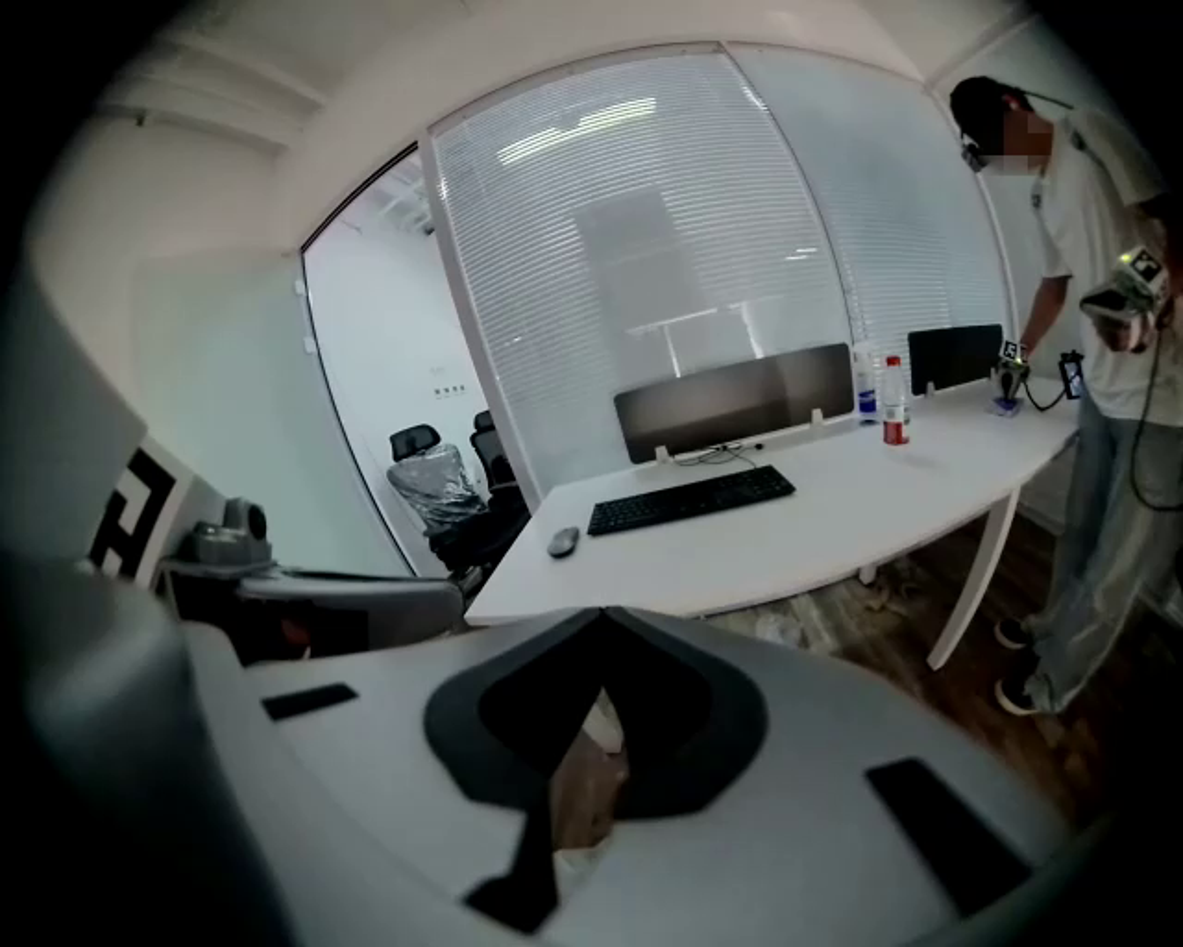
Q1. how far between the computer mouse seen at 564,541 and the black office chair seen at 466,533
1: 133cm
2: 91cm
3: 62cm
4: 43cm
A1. 1

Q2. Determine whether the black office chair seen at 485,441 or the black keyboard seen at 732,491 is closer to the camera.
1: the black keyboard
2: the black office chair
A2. 1

